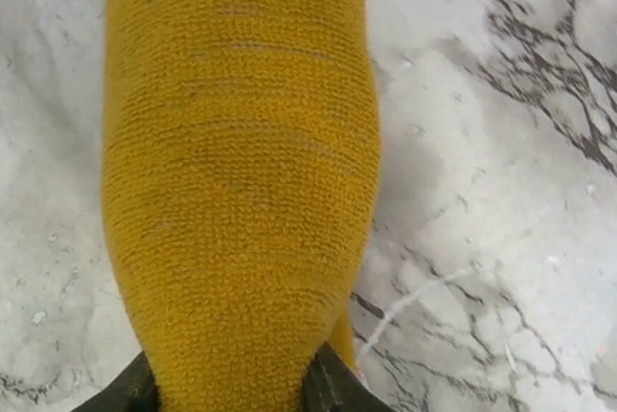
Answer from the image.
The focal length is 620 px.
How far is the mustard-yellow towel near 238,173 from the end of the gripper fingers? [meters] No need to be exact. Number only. 0.05
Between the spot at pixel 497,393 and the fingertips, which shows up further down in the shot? the spot at pixel 497,393
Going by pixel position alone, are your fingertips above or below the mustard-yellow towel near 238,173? below
